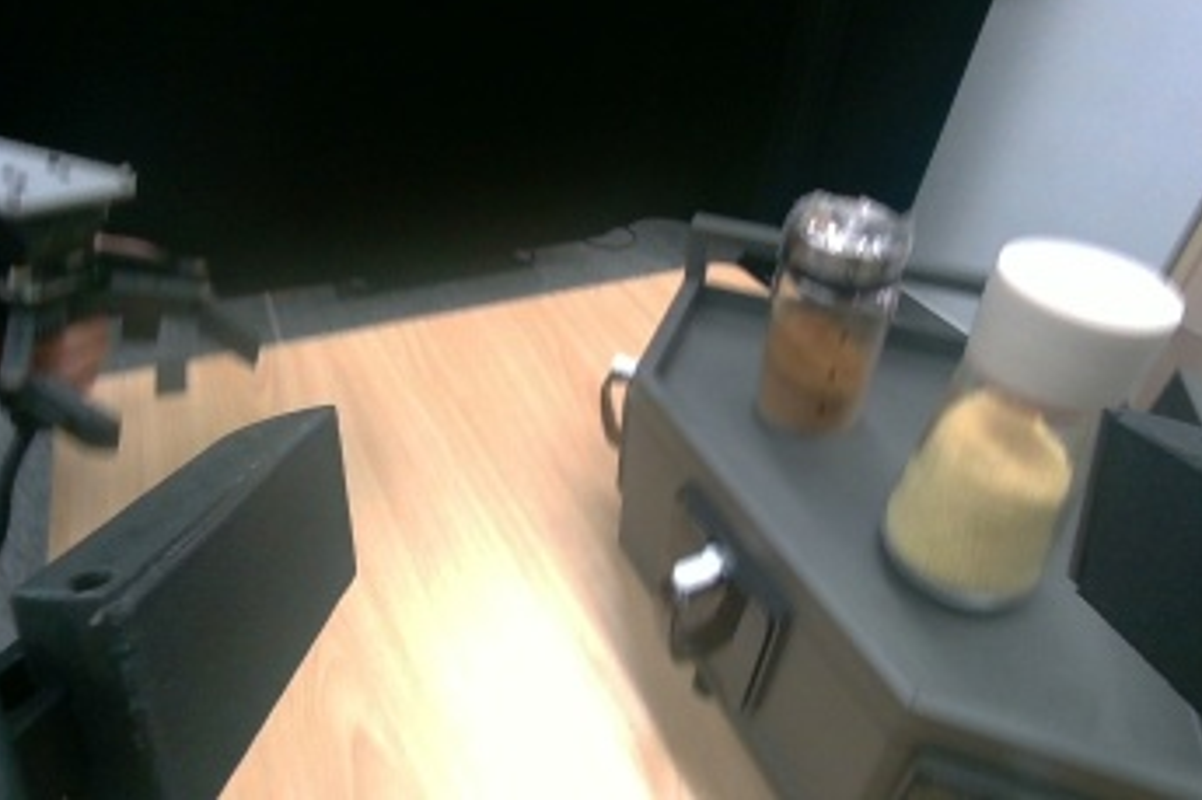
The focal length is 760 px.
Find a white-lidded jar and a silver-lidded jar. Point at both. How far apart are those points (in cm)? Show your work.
White-lidded jar: pixel (1022, 427), depth ~ 31.7 cm
Silver-lidded jar: pixel (826, 309), depth ~ 40.9 cm
Gap across the image ~ 8.3 cm
Depth gap = 40.9 - 31.7 = 9.2 cm
Total distance = sqrt(gap across the image**2 + depth gap**2) = sqrt(8.3**2 + 9.2**2) = 12.4 cm
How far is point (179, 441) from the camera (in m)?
0.546
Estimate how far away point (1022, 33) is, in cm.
175.9
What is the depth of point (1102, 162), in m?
1.700
